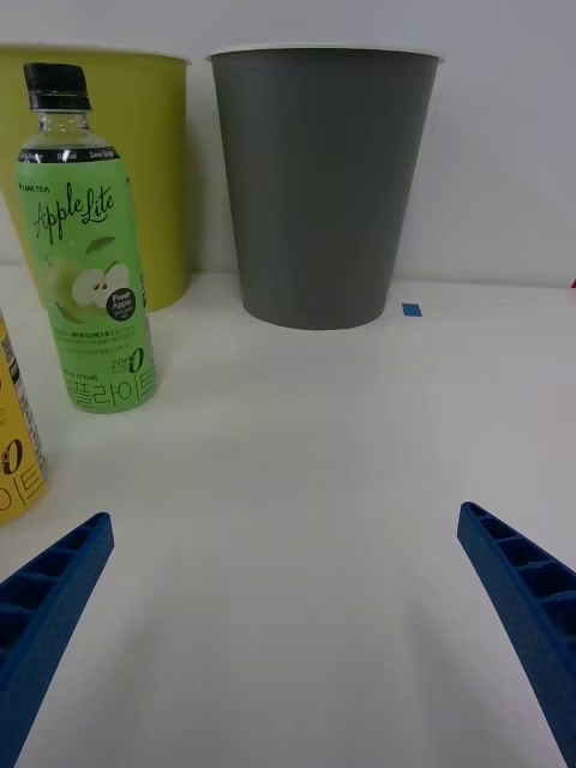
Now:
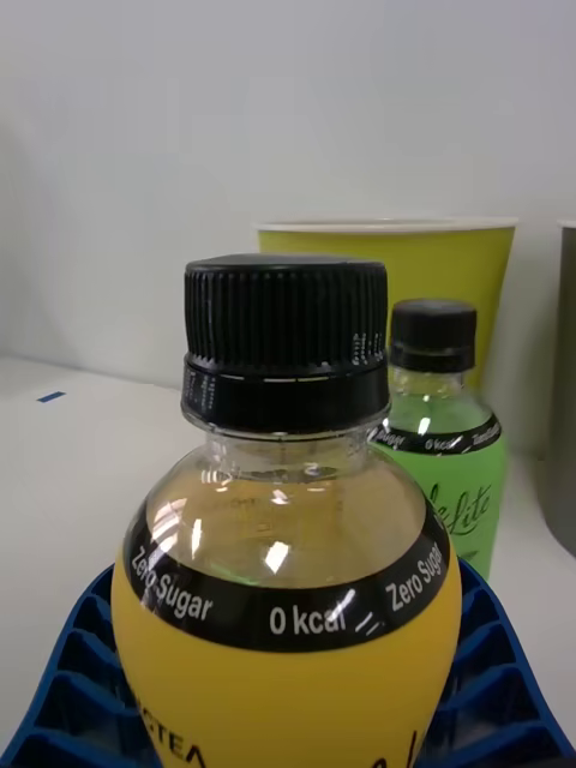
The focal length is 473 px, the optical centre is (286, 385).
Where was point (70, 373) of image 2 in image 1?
out of view
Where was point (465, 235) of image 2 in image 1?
[131, 56]
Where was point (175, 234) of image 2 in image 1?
out of view
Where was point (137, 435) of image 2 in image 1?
out of view
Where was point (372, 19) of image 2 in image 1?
out of view
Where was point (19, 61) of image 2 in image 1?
out of view
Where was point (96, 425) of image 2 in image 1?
out of view
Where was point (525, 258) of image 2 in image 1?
[212, 101]
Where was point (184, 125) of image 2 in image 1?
out of view
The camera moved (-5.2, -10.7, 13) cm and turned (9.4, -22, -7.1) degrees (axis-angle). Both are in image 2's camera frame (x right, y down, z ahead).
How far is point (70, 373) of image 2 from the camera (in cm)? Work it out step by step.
Same point in image 1: out of view, so can't triangulate
Depth by eye: about 77.3 cm
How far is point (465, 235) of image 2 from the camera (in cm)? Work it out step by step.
Same point in image 1: (131, 56)
Lens distortion: small
With the camera's turn undone = (131, 56) rotated by (-9.4, 22, 7.1) degrees = (355, 165)
Disparity in x = 355 - 465 = -110 px
Pixels from centre = 355 - 286 = 69 px
Depth = (focal length * move right - pixels from centre * move ahead) / disparity = (473 * (-5.2) - 69 * 13) / (-110) = (-2459.6 - 897) / (-110) = -3356.6 / (-110) = 30.5 cm
